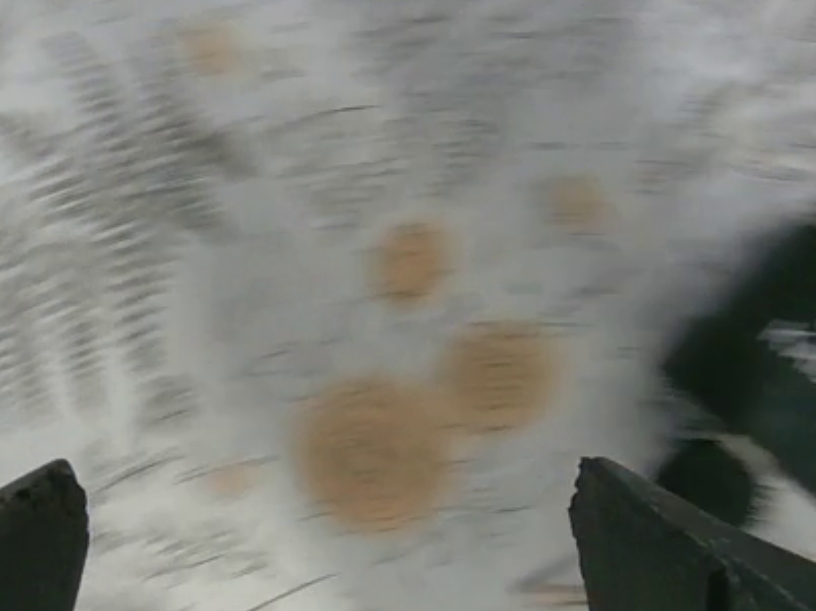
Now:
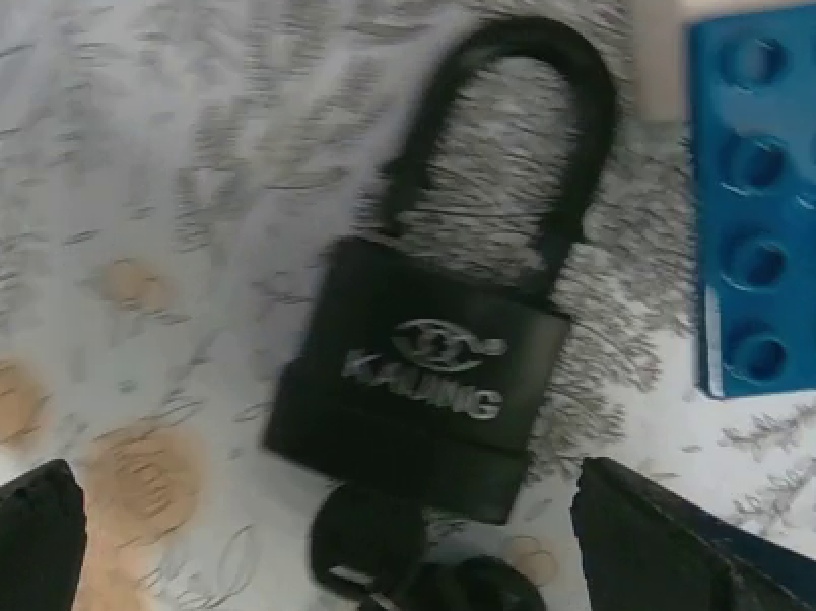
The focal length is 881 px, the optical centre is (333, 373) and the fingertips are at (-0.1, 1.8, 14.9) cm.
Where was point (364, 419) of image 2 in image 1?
[752, 381]
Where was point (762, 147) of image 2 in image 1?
out of view
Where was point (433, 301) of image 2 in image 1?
out of view
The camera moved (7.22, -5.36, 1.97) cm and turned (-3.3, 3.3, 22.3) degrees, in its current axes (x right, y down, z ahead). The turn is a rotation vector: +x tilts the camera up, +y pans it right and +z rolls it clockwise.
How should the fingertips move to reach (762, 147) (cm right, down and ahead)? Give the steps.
Match in image 1: out of view, so can't triangulate
Estimated depth ≈ 13.9 cm
Right of the camera = (x − centre x) × depth / focal length = (762 − 333) × 13.9 / 881 = 6.8 cm
Down from the camera = (y − centre y) × depth / focal length = (147 − 373) × 13.9 / 881 = -3.6 cm
Offset = (right, down, depth) − fingertips = (6.8, -3.6, 13.9) − (-0.1, 1.8, 14.9) = (6.9, -5.4, -1.0) cm
Between the fingers? no
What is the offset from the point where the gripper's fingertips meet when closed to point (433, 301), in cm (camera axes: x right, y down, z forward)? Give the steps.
Match in image 1: out of view, so can't triangulate
Estimated depth ≈ 17.7 cm
Right of the camera = (x − centre x) × depth / focal length = (433 − 333) × 17.7 / 881 = 2.0 cm
Down from the camera = (y − centre y) × depth / focal length = (301 − 373) × 17.7 / 881 = -1.4 cm
Offset = (right, down, depth) − fingertips = (2.0, -1.4, 17.7) − (-0.1, 1.8, 14.9) = (2.1, -3.2, 2.8) cm
Between the fingers? no
